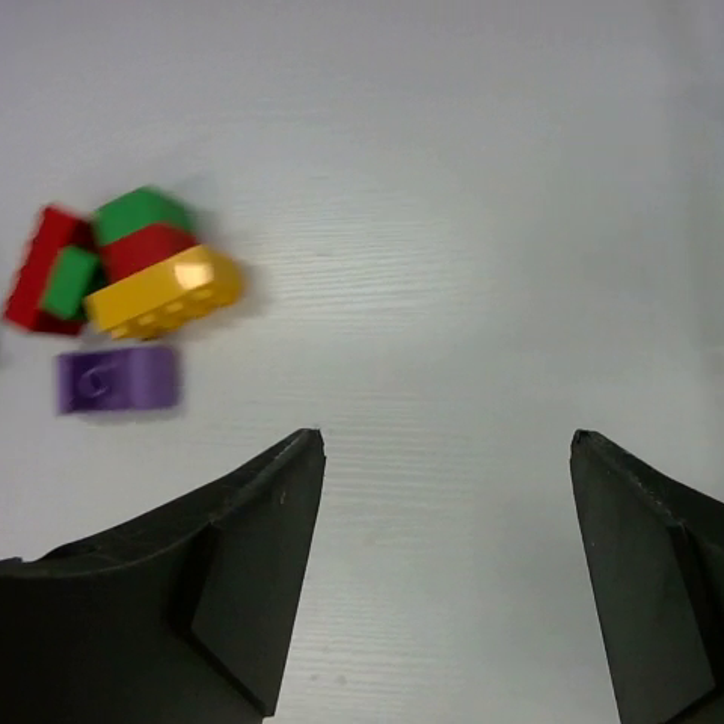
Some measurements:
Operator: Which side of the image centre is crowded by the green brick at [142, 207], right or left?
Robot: left
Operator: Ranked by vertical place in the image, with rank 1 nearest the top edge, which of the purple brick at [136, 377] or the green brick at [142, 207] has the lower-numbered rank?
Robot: the green brick
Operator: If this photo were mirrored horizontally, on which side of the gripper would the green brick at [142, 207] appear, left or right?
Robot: right
